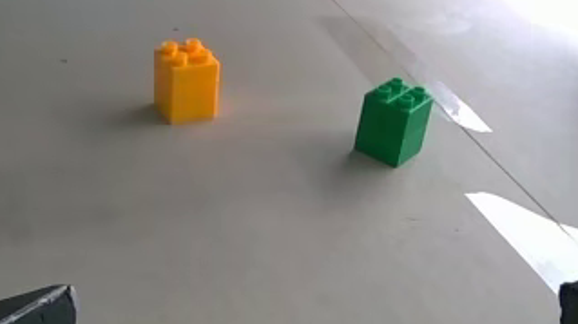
Prompt: Sweeping the gripper from the image's right edge toward its left edge, which object does it meet first, the green cube at (397, 109) or the yellow cube at (187, 71)?
Response: the green cube

Prompt: Answer false or true: the green cube at (397, 109) is to the right of the yellow cube at (187, 71).
Response: true

